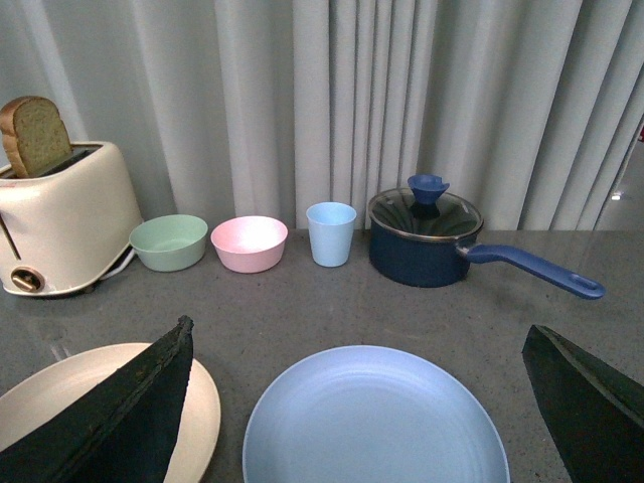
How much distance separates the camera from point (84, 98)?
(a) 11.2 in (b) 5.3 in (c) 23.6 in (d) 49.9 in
(c) 23.6 in
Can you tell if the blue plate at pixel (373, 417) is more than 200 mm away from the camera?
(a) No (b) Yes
(b) Yes
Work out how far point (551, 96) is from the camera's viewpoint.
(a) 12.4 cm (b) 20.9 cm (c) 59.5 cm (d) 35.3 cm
(c) 59.5 cm
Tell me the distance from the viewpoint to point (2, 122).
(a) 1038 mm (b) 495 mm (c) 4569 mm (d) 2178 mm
(b) 495 mm
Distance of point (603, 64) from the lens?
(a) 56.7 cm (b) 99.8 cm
(a) 56.7 cm
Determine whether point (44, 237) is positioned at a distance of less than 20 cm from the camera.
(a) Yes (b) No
(b) No
